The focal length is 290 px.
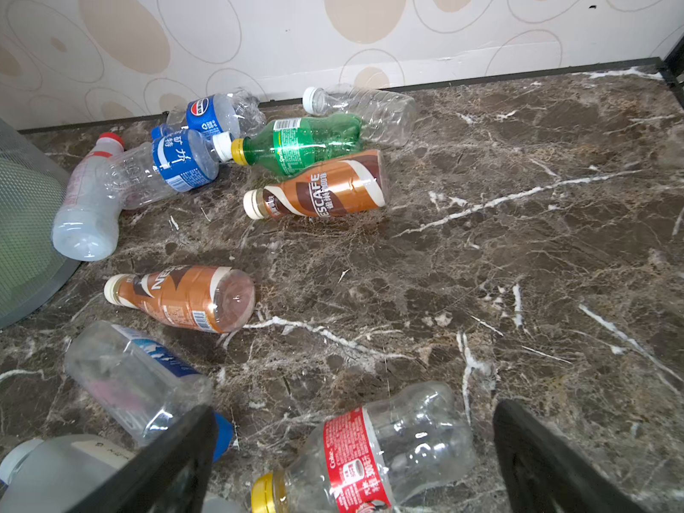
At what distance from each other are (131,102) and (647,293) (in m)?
0.74

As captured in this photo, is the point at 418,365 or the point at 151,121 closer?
the point at 418,365

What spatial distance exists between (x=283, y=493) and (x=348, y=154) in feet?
0.97

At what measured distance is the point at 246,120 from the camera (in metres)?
0.38

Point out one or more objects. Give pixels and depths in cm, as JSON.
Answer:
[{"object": "red-labelled bottle", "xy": [358, 462], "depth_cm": 19.0}]

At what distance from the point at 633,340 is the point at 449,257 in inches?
6.50

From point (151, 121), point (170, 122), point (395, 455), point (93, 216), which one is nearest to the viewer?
point (395, 455)

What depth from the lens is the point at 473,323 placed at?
267 millimetres

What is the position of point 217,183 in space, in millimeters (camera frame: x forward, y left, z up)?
(400, 169, 94)

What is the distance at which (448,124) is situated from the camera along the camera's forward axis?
14.63 inches

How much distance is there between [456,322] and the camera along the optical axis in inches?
10.62

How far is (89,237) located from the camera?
1.082 feet

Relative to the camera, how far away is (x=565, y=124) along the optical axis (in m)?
0.34

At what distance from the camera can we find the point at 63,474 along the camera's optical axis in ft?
0.77

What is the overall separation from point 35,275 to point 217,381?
25.4 centimetres

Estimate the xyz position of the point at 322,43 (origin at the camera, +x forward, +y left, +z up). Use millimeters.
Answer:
(409, 28, 286)

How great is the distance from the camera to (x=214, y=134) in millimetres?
384
